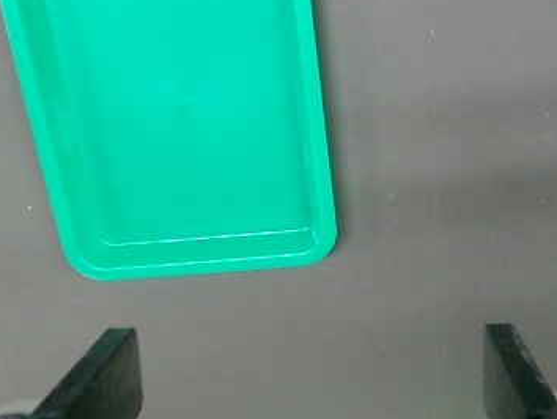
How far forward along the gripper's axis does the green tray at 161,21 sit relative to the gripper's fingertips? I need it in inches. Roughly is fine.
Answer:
15
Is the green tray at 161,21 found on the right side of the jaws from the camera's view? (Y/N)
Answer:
N
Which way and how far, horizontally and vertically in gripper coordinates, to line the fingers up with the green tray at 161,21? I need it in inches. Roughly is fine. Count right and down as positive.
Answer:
-6, -5
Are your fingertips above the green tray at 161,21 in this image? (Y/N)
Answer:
N
